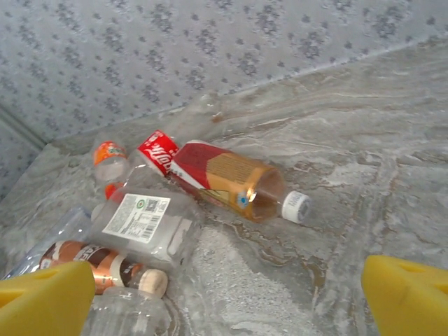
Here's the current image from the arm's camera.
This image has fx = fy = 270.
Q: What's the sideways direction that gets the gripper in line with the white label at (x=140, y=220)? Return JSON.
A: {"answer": "left"}
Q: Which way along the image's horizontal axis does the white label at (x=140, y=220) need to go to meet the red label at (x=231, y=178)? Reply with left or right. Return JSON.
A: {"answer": "right"}
